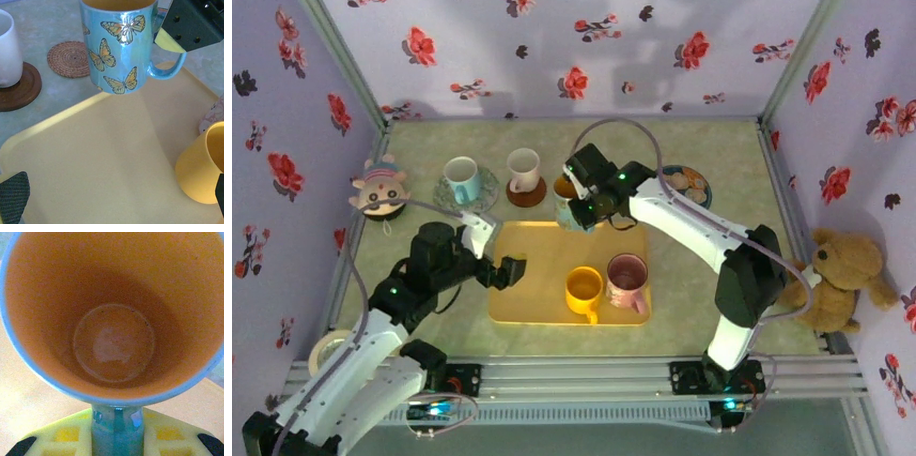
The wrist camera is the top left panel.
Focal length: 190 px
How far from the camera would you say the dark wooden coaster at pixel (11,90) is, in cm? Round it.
33 cm
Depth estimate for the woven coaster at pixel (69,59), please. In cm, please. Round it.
39 cm
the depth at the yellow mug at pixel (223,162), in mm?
279 mm
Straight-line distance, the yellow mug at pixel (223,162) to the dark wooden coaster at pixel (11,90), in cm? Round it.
36 cm
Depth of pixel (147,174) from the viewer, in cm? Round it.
28 cm
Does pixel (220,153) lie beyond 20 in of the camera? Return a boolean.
false
